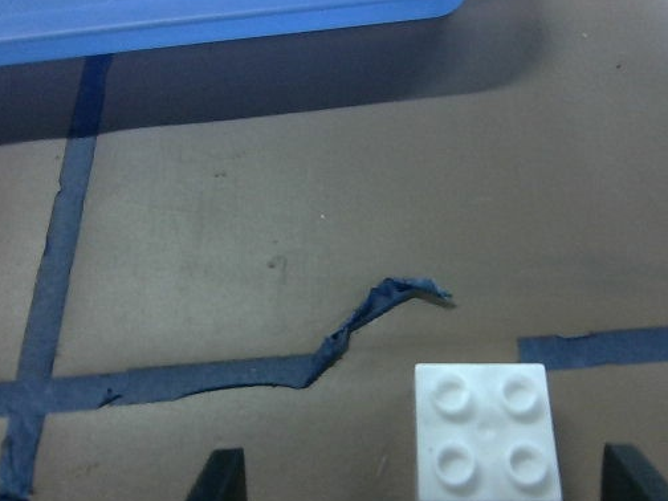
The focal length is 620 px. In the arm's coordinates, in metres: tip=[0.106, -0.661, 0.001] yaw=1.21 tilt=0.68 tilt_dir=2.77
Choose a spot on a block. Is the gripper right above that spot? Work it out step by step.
Block: pixel (485, 438)
Where the gripper would land: (420, 464)
Error right in the picture ~ 0.014 m
Error up in the picture ~ 0.000 m
Picture right, in the arm's axes = (cos(yaw), sin(yaw)) = (cos(1.21), sin(1.21)) = (0.353, 0.936)
Picture up, in the arm's axes = (-sin(yaw), cos(yaw)) = (-0.936, 0.353)
Move = error right * picture right + error up * picture up = 0.014 * (0.353, 0.936) + 0.000 * (-0.936, 0.353) = (0.005, 0.013) m
Goal = tip + move = (0.106, -0.661) + (0.005, 0.013) = (0.111, -0.648) m
Length of the move = sqrt(0.005**2 + 0.013**2) = 0.014 m
Lined up (within 0.02 m)? 0.014 < 0.02, so yes
